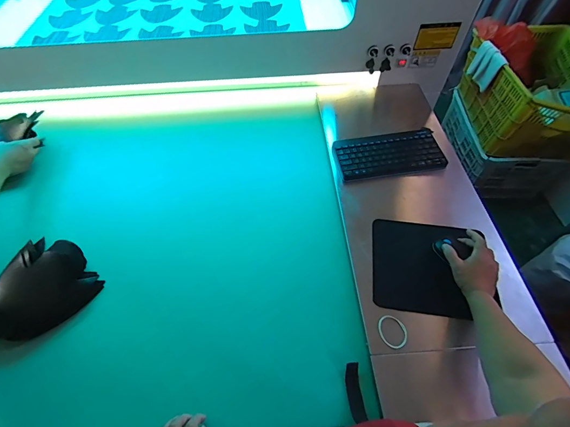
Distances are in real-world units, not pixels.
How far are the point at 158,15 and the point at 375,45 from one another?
110.9 centimetres

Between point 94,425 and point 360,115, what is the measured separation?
1132 mm

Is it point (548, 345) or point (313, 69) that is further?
point (313, 69)

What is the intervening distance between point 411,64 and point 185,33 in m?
0.965

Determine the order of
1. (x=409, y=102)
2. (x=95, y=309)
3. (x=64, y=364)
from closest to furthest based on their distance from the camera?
(x=64, y=364) → (x=95, y=309) → (x=409, y=102)

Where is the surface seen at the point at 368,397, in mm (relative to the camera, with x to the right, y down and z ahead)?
(149, 328, 579)

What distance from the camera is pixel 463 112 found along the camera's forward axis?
1814 millimetres

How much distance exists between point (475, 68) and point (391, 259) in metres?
1.446

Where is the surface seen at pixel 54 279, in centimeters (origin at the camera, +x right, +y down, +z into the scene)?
(-50.2, 14.4, 69.0)

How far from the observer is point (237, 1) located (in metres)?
1.513

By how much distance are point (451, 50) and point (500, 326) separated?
850 millimetres

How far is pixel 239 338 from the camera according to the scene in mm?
872

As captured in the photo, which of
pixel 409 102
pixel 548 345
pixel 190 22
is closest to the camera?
pixel 548 345

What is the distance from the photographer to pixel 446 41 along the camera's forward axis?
0.940m

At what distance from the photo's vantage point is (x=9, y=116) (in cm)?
99.6

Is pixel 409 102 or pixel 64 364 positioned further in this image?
pixel 409 102

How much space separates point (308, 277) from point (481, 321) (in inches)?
17.06

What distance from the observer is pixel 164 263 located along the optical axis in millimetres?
890

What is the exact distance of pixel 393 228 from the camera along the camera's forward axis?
74.2 centimetres

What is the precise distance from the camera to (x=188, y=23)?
1402mm

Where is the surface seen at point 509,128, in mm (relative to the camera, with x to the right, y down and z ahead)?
(1056, -402, 1476)

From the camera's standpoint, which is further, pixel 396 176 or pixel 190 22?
pixel 190 22

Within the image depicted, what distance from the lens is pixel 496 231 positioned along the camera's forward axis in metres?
0.750
